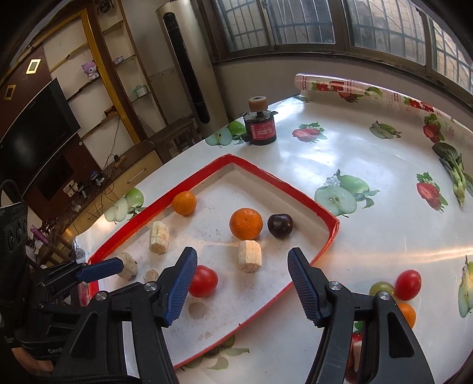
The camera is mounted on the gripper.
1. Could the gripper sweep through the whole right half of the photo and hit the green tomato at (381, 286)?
Yes
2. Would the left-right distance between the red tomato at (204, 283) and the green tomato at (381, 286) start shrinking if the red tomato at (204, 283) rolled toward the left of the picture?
No
